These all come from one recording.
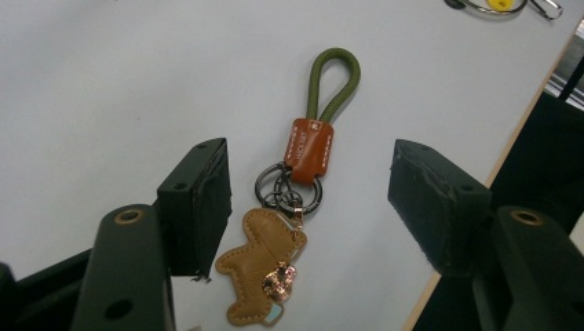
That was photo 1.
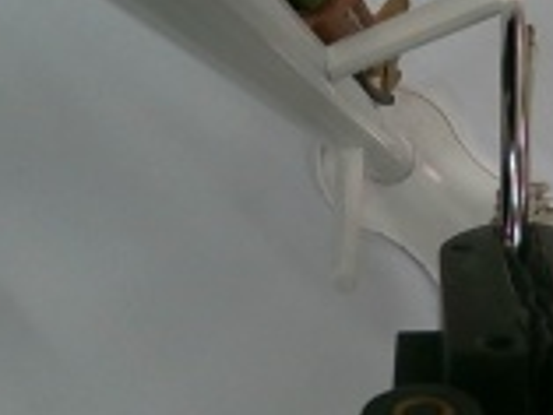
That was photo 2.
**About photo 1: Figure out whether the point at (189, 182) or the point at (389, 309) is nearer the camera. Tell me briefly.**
The point at (189, 182), by the look of it.

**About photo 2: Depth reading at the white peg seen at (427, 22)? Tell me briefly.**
About 142 mm.

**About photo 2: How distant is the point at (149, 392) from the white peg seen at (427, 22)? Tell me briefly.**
Close to 240 mm.

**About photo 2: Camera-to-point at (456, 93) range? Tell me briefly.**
The point at (456, 93) sits about 303 mm away.

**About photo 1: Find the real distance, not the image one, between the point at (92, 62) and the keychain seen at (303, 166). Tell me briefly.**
The distance is about 149 mm.

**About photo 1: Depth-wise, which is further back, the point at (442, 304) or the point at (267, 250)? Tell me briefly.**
The point at (442, 304) lies farther out.

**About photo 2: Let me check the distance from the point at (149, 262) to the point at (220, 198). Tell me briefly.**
Best guess: 41 mm.

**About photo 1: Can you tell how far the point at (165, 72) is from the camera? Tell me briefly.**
Around 193 mm.

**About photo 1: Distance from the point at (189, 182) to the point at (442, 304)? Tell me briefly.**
They're about 177 mm apart.

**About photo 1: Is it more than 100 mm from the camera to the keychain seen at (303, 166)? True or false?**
true

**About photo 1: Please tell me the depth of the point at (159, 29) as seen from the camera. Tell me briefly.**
That's 203 mm.

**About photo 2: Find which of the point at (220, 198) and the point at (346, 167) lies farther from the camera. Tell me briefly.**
The point at (220, 198) is more distant.

